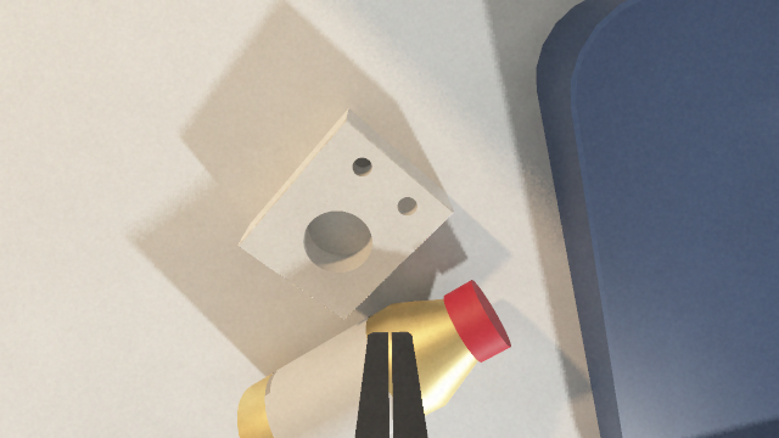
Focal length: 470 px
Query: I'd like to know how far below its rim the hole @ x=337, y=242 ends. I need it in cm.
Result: Approx. 1.4 cm.
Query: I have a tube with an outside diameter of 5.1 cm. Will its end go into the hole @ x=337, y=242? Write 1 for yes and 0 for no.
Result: 0
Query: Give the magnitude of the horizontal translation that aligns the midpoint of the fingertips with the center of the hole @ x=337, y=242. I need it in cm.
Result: Approx. 1.9 cm.
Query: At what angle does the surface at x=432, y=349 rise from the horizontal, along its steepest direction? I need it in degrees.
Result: Approx. 39°.
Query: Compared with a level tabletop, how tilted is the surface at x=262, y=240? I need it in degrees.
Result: Approx. 0°.
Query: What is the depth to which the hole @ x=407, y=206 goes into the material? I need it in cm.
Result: Approx. 0.4 cm.
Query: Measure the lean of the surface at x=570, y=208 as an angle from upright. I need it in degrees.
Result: Approx. 0°.
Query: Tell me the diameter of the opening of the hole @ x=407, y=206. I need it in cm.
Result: Approx. 0.7 cm.
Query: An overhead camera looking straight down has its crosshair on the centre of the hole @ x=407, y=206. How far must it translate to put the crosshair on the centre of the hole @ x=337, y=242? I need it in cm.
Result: Approx. 3.0 cm.
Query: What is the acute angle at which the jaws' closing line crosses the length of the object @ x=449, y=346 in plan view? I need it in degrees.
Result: Approx. 33°.
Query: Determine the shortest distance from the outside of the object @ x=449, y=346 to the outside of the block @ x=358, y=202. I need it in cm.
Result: Approx. 0.6 cm.
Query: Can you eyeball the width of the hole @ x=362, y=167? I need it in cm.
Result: Approx. 0.7 cm.
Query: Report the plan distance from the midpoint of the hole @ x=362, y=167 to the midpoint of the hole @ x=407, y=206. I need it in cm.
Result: Approx. 2.2 cm.
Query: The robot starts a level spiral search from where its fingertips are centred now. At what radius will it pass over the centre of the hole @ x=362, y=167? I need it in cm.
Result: Approx. 2.2 cm.
